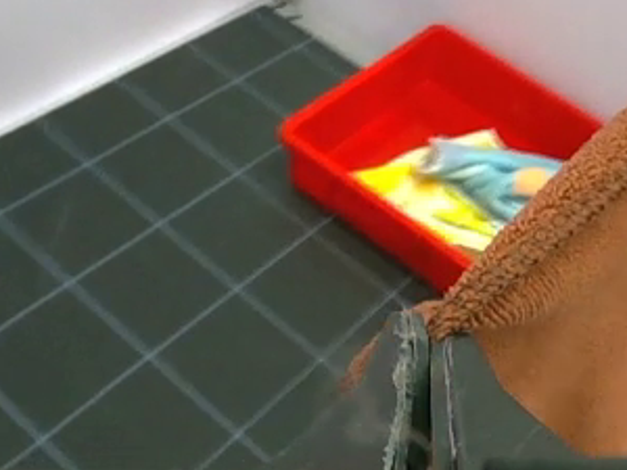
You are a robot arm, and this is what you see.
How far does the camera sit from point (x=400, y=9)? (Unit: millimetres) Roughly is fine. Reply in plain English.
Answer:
About 1046 millimeters.
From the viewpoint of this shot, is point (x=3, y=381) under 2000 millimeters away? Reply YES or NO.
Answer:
YES.
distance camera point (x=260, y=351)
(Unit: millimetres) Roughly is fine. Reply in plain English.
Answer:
Approximately 766 millimeters.
